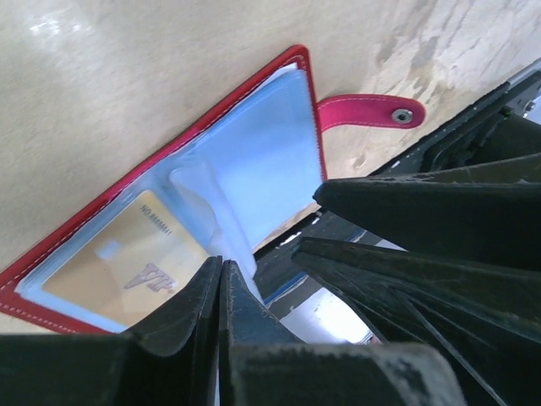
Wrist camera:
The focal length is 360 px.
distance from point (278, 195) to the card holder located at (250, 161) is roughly four centimetres
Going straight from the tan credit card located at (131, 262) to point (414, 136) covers twenty-five centimetres.
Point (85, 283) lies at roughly fourteen centimetres from the camera.
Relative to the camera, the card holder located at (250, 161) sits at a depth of seventeen centimetres.
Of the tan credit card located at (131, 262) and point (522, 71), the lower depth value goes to the tan credit card located at (131, 262).
